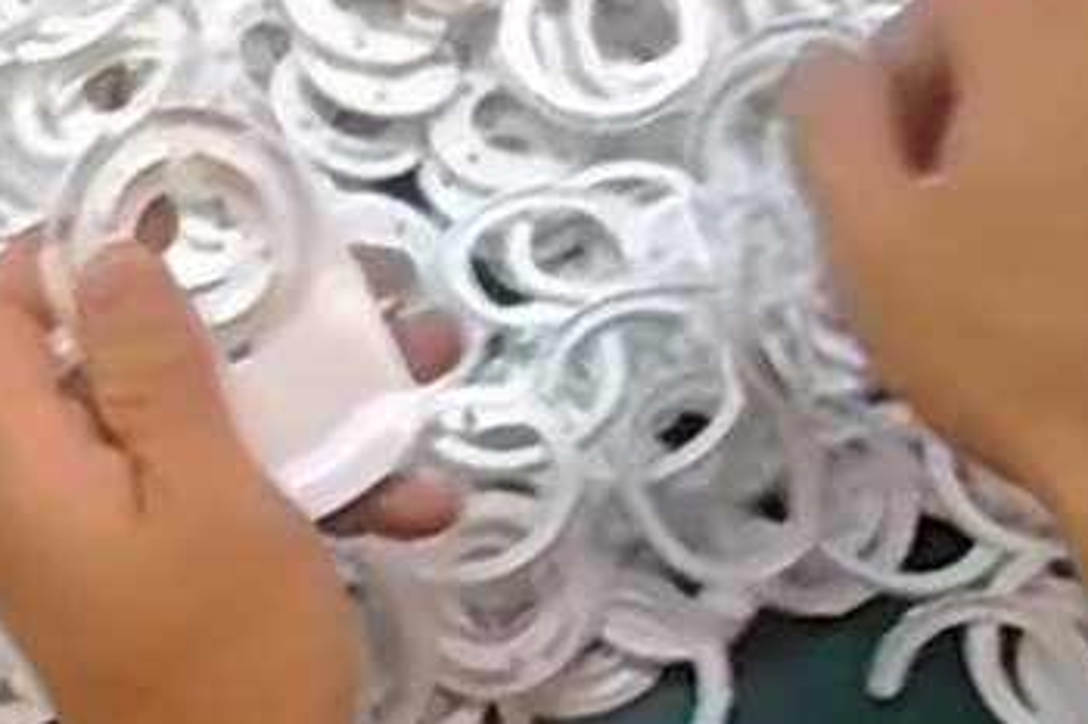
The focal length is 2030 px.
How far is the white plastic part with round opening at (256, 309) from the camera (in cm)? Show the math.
Endpoints: (89, 150), (424, 440)
True size: about 8.8 cm
Size in pixels = sqrt((424 - 89)^2 + (440 - 150)^2) = 443 px
Distance = focal length * true size / size in pixels = 2030 * 8.8 / 443 = 40.3 cm
